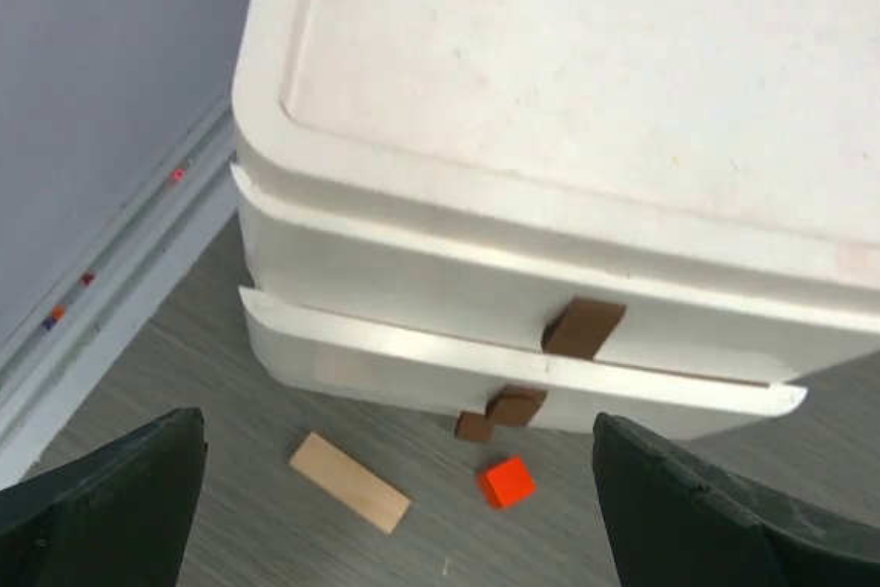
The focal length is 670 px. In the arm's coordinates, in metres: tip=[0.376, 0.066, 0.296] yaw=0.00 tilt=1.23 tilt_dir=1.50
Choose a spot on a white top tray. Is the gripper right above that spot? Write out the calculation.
White top tray: pixel (727, 129)
Going straight down, the gripper lands at: (319, 529)
Offset right in the picture ~ 0.125 m
Offset up in the picture ~ 0.121 m
Picture right, in the arm's axes = (cos(yaw), sin(yaw)) = (cos(0.00), sin(0.00)) = (1.000, 0.000)
Picture up, in the arm's axes = (-sin(yaw), cos(yaw)) = (0.000, 1.000)
Move = offset right * picture right + offset up * picture up = 0.125 * (1.000, 0.000) + 0.121 * (0.000, 1.000) = (0.125, 0.121) m
New position = tip + move = (0.376, 0.066) + (0.125, 0.121) = (0.501, 0.187) m
Length of the move = sqrt(0.125**2 + 0.121**2) = 0.174 m
Lined up (within 0.02 m)? 0.174 >= 0.02, so no
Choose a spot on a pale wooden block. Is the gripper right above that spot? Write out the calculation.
Pale wooden block: pixel (320, 460)
Going straight down, the gripper lands at: (319, 529)
Offset right in the picture ~ -0.002 m
Offset up in the picture ~ 0.039 m
Picture right, in the arm's axes = (cos(yaw), sin(yaw)) = (cos(0.00), sin(0.00)) = (1.000, 0.000)
Picture up, in the arm's axes = (-sin(yaw), cos(yaw)) = (0.000, 1.000)
Move = offset right * picture right + offset up * picture up = -0.002 * (1.000, 0.000) + 0.039 * (0.000, 1.000) = (-0.002, 0.039) m
New position = tip + move = (0.376, 0.066) + (-0.002, 0.039) = (0.374, 0.105) m
Length of the move = sqrt((-0.002)**2 + 0.039**2) = 0.039 m
Lined up (within 0.02 m)? 0.039 >= 0.02, so no
